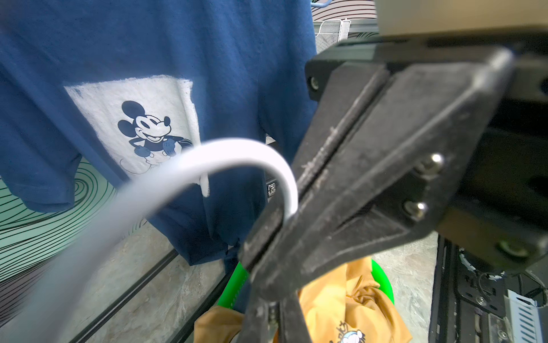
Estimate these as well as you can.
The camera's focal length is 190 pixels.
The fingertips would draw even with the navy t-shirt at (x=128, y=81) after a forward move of 20.6 cm.
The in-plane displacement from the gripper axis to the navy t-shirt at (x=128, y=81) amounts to 18.0 cm to the left and 7.7 cm up.
